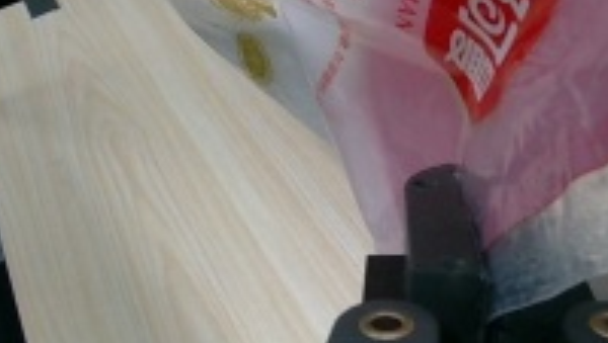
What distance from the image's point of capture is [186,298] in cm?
30.3

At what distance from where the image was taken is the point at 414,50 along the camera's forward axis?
126 millimetres

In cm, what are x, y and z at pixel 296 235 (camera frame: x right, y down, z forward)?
(-0.2, 3.0, 31.3)

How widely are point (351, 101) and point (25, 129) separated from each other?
312 mm

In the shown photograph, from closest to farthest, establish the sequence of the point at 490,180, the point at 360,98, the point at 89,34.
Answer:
the point at 490,180 → the point at 360,98 → the point at 89,34

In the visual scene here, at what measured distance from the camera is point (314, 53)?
16.3 cm

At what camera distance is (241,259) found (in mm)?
310

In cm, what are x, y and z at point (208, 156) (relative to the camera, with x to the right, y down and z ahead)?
(-4.9, -0.8, 36.5)

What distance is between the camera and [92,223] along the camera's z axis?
0.350 metres

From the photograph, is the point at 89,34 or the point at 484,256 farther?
the point at 89,34

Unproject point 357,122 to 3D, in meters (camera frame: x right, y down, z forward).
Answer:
(0.013, -0.012, 0.162)

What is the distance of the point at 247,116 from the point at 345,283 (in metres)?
0.132

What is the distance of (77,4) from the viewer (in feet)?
1.686

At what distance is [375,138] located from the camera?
155mm

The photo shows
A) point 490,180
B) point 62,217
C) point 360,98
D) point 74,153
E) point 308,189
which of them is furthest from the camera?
point 74,153

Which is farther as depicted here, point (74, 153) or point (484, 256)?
point (74, 153)

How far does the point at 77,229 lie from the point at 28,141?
0.090m

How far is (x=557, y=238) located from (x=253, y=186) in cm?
26.8

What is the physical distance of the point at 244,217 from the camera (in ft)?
1.079

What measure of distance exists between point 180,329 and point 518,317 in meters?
0.233

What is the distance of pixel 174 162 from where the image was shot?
36.8cm

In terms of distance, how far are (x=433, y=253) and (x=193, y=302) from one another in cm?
23.2
